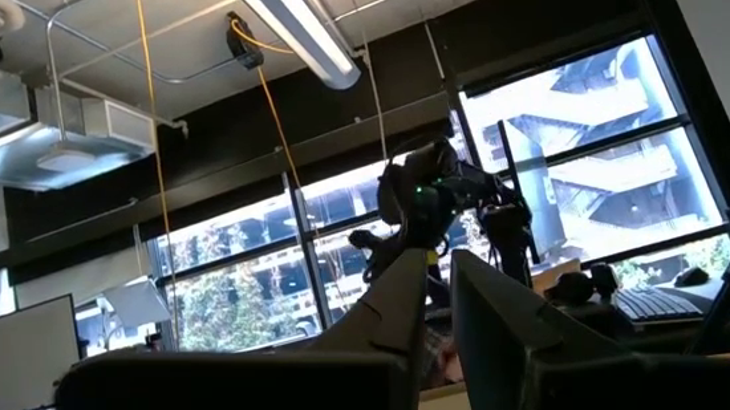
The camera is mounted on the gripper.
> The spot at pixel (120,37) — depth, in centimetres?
About 278.5 cm.
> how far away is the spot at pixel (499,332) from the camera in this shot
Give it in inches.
About 2.6 in.
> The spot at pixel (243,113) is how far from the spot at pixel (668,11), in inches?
About 128.6 in.
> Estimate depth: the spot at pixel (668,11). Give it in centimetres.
About 63.8 cm.
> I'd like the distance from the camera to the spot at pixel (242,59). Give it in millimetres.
About 2977 mm.
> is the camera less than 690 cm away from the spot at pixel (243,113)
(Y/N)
Y.
